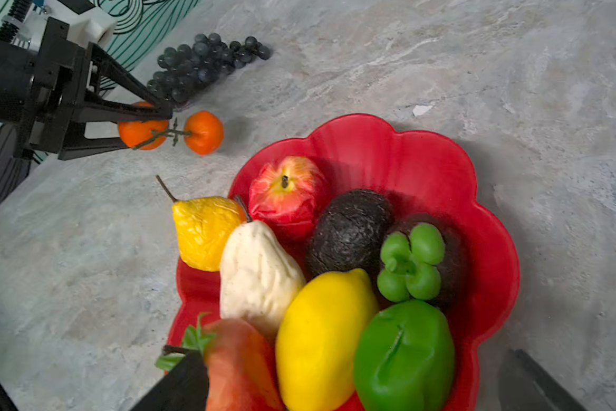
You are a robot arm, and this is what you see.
Q: If the image is revealed gradually from the bottom up, which of the oranges or the wrinkled yellow fruit seen at column 206, row 230 appears first?
A: The wrinkled yellow fruit
Q: If a push sent the smooth yellow lemon sliding away from the wrinkled yellow fruit seen at column 206, row 230, which direction would it head from the camera's viewpoint, left or right?
A: Right
Q: Someone faces the lens and wants the smooth yellow lemon. Starting from the oranges, which way should they reach, their left or right?
A: Left
Q: Which way would a fan aimed from the dark fruit seen at column 412, row 263 at the oranges push the air, right or left as seen by the camera?
A: Left
Q: Suppose the smooth yellow lemon and the oranges traded spots. Would the smooth yellow lemon then be nearer the camera than the oranges?
A: No
Q: If the picture were gradually cropped from its left side, which of the wrinkled yellow fruit seen at column 206, row 230 or the dark fruit seen at column 412, row 263 would survive longer?
A: The dark fruit
